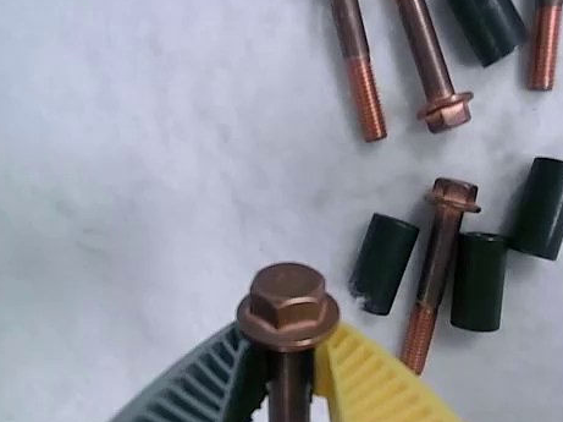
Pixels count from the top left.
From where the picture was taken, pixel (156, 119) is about 8.6 in away.
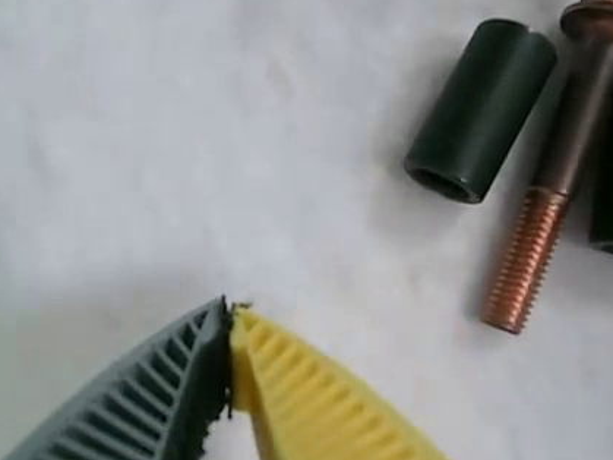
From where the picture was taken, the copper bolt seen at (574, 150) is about 5.4 in away.
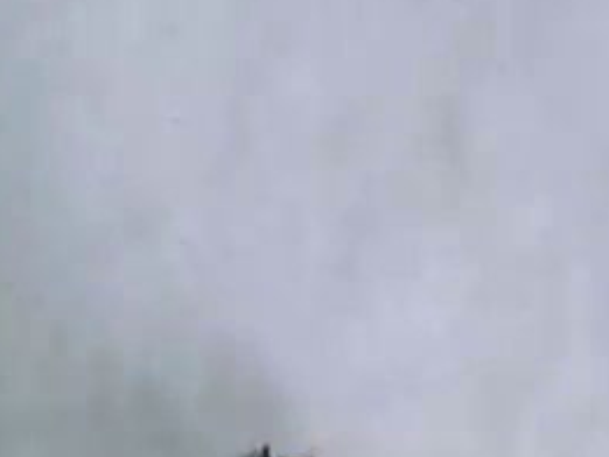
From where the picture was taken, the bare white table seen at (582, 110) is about 5.6 in away.
